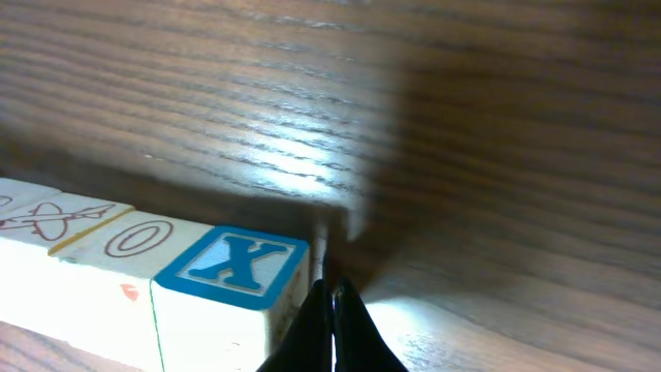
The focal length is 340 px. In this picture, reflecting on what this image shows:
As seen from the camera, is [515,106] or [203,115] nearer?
[515,106]

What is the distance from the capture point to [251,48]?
0.265 ft

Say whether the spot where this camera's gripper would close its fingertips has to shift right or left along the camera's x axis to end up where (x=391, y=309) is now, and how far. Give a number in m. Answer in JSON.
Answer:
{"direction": "right", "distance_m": 0.019}

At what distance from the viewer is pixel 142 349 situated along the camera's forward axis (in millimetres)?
88

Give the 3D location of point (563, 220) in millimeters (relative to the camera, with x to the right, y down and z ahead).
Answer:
(53, 8, 75)

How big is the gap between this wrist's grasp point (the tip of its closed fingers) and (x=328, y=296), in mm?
14

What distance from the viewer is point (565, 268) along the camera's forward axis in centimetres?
7.9

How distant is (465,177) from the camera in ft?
0.255

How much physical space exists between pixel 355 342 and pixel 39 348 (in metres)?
0.175

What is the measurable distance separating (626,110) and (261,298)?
0.084m

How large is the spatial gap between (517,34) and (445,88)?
16 mm

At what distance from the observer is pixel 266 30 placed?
7.8 cm

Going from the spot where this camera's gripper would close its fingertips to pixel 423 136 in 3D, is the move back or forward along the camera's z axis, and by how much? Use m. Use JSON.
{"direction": "back", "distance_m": 0.017}

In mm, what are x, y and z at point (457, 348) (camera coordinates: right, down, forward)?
(37, 46, 94)

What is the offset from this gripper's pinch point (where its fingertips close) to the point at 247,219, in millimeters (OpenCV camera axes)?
(-23, -25, 4)

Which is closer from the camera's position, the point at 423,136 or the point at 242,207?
the point at 423,136

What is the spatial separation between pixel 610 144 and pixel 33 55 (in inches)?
5.99

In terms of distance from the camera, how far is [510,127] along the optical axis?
0.072 m

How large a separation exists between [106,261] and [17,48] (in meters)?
0.073

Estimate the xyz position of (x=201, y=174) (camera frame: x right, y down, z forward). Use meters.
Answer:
(-0.036, -0.003, 0.097)

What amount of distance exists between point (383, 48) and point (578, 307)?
78mm

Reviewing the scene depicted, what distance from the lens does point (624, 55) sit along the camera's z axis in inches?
2.47

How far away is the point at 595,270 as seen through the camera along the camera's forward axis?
0.077m

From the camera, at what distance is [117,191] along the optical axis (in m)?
0.109
